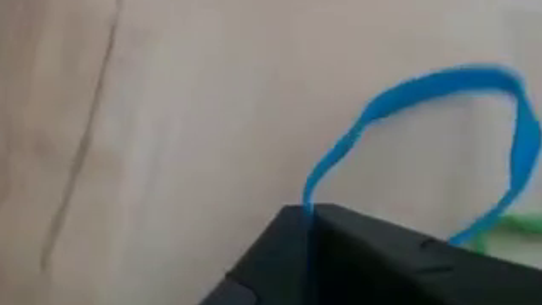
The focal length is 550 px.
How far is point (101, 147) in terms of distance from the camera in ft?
0.400

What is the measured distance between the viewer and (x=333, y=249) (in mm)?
86

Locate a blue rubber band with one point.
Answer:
(432, 154)

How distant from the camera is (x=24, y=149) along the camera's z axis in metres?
0.119

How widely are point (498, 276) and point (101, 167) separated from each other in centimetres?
8.6

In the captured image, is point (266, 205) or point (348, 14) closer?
point (266, 205)

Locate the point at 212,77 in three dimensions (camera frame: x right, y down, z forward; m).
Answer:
(-0.015, -0.018, 0.135)

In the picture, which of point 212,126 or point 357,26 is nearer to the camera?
point 212,126

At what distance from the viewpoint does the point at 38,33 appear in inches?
5.19

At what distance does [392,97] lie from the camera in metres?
0.141

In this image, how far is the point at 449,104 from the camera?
5.63 inches

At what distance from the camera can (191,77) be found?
134mm

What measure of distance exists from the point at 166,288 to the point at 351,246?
4.5 cm

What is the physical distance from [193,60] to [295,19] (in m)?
0.031

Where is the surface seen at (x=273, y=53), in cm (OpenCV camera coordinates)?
(0.0, -2.5, 14.1)

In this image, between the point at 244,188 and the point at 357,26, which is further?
the point at 357,26

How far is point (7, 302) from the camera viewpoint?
10.5 centimetres

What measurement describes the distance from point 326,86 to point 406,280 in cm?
7.9
